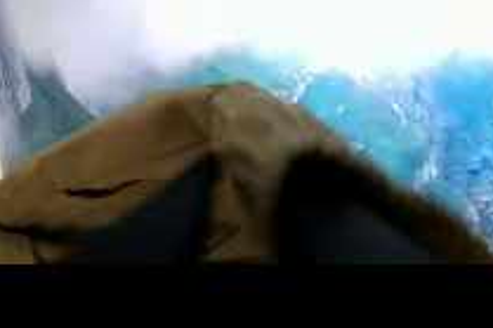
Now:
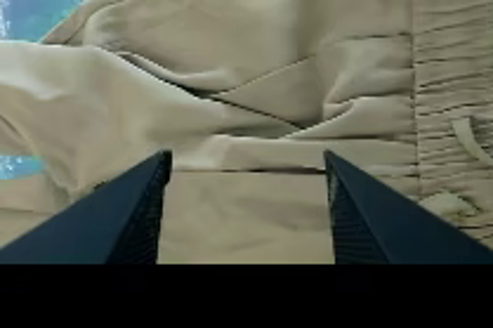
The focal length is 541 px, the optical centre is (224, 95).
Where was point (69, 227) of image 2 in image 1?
on the gripper
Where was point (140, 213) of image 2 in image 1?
on the gripper
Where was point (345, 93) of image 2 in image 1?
out of view
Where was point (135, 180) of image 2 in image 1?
on the gripper
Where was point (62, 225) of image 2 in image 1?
on the gripper
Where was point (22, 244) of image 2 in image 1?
on the gripper
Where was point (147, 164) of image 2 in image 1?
on the gripper
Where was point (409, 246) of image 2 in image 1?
on the gripper
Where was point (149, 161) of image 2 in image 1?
on the gripper
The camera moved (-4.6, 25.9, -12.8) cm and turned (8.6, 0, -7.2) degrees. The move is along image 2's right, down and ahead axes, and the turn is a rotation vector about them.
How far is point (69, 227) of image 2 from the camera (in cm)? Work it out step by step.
Same point in image 1: it moves with the camera, so can't triangulate
Estimated depth ~ 11.2 cm
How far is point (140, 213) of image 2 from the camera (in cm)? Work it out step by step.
Same point in image 1: it moves with the camera, so can't triangulate
Estimated depth ~ 13.3 cm
